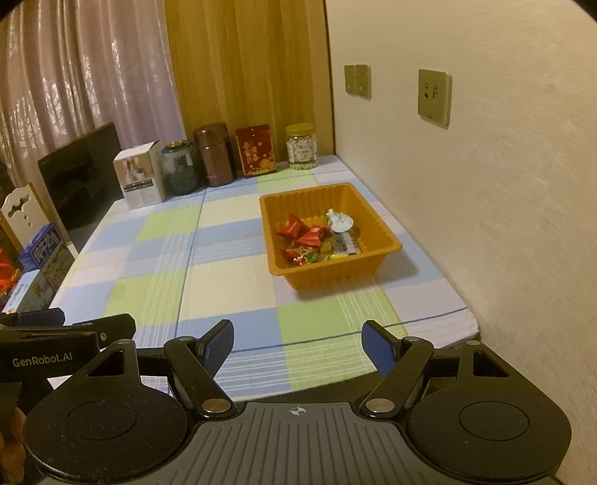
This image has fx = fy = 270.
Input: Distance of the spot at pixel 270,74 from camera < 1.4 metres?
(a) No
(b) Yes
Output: b
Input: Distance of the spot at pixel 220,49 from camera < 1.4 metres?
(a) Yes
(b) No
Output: a
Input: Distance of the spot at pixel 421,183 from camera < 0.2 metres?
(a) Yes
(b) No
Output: b
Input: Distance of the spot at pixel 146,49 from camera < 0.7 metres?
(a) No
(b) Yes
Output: a
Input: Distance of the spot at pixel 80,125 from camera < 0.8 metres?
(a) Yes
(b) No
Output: b
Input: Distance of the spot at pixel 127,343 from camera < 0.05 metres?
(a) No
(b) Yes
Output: a
